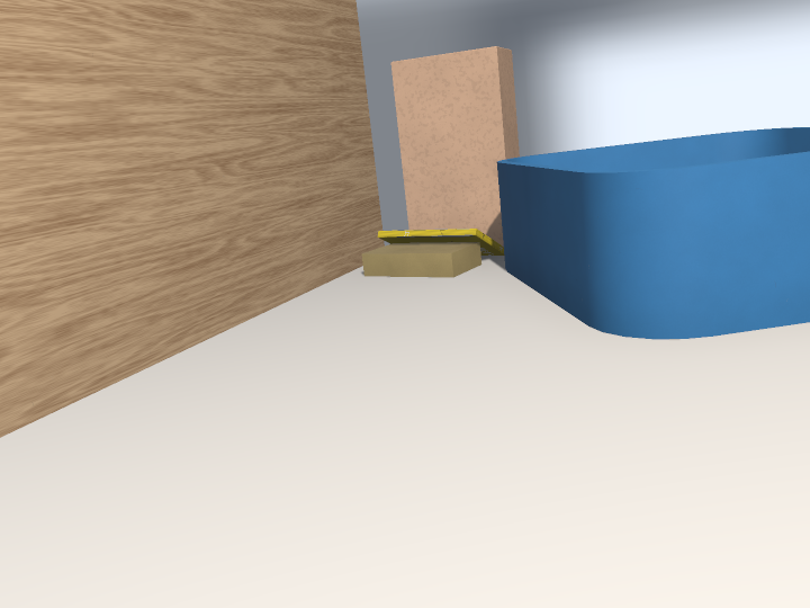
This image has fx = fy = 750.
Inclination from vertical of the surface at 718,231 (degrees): 0 deg
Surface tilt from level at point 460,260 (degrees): 90 deg
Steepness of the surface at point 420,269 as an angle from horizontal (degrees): 90 deg
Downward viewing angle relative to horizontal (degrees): 13 deg
